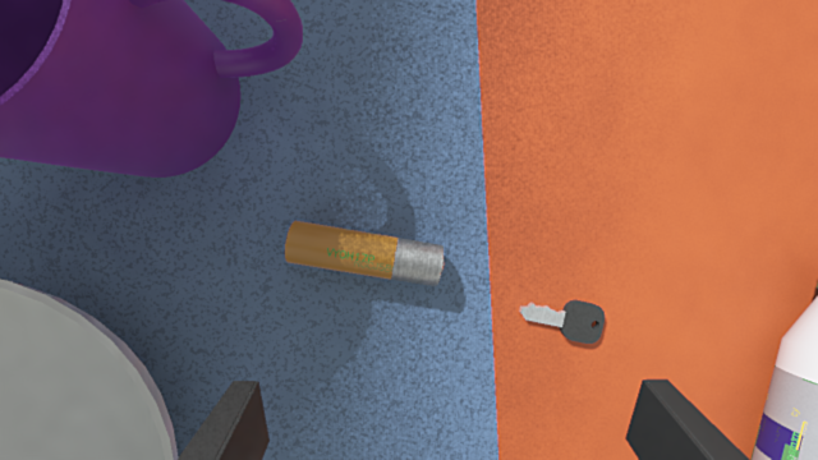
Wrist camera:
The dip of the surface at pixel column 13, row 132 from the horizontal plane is 90 deg.
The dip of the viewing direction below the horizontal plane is 87 deg.
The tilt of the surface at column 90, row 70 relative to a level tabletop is 90 deg.
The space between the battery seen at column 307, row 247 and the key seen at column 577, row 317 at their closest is 42mm.
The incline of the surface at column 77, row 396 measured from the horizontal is 0 deg.
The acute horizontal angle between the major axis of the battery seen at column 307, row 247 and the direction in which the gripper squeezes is 10 deg.
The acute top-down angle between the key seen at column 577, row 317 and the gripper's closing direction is 12 deg.
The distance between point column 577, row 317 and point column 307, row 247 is 125mm.
